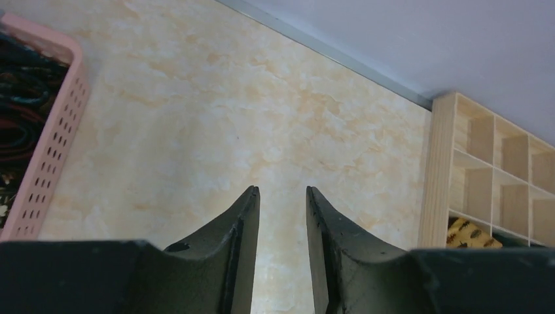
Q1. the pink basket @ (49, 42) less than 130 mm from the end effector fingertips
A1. No

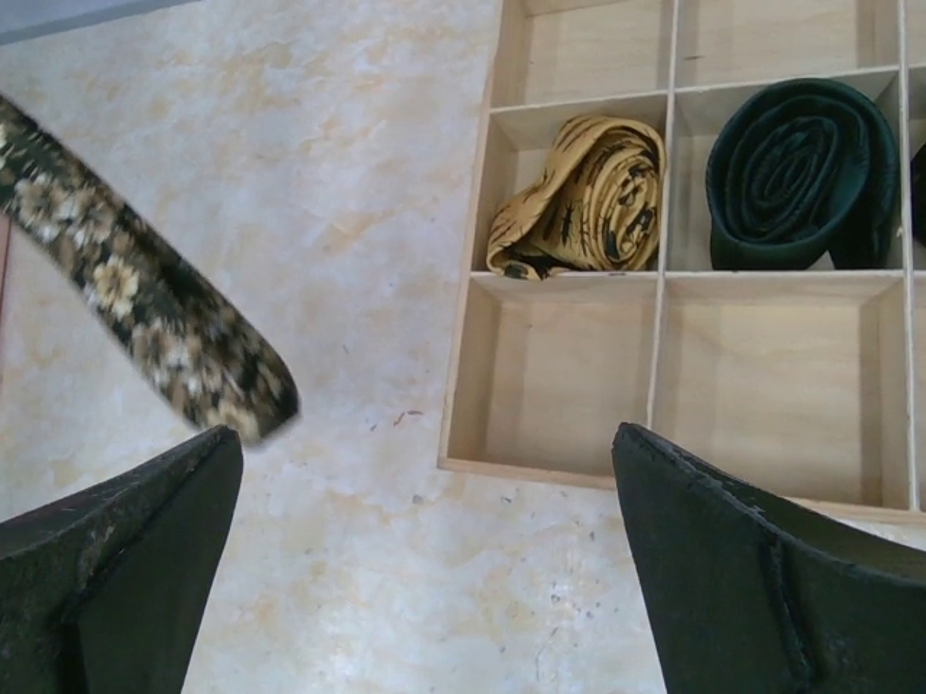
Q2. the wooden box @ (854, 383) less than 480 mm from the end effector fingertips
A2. Yes

